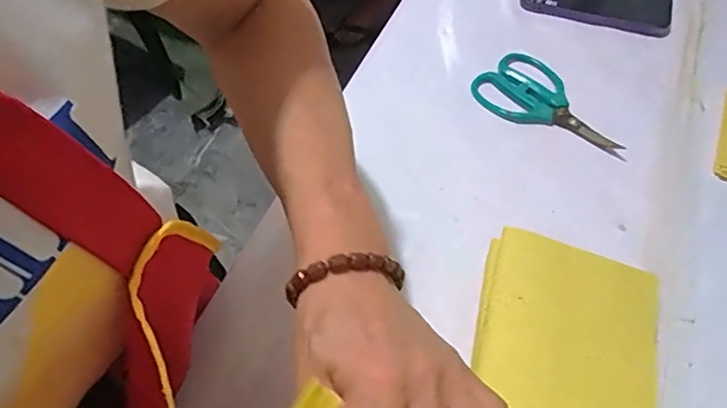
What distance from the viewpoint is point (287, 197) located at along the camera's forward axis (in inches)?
11.58

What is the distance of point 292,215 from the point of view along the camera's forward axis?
0.954ft

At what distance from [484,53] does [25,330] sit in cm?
48.0

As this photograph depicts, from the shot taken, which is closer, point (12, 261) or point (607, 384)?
point (12, 261)

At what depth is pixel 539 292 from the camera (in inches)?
14.40

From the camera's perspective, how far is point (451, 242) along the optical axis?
46.2 cm

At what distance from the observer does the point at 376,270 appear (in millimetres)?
269

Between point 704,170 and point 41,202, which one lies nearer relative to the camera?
point 41,202

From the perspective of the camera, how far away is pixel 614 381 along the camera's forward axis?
33.2cm

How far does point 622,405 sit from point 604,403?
0.010 m

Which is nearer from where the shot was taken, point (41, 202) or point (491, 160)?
point (41, 202)

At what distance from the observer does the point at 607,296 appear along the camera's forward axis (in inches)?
14.52

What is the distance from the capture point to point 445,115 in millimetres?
524

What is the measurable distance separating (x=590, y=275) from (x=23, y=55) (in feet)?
1.123

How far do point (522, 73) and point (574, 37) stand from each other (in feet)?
0.312

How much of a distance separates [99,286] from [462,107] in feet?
1.308

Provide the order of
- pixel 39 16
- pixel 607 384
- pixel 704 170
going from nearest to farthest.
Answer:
pixel 39 16, pixel 607 384, pixel 704 170

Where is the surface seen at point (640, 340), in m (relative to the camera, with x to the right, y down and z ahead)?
(0.180, 0.088, 0.351)

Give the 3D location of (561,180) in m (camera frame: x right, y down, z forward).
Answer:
(0.173, -0.020, 0.470)

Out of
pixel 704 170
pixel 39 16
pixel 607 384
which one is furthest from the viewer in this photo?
pixel 704 170

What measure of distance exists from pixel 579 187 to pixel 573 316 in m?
0.146

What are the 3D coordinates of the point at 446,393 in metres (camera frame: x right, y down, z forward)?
(0.035, 0.078, 0.232)

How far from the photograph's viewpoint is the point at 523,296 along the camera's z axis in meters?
0.364
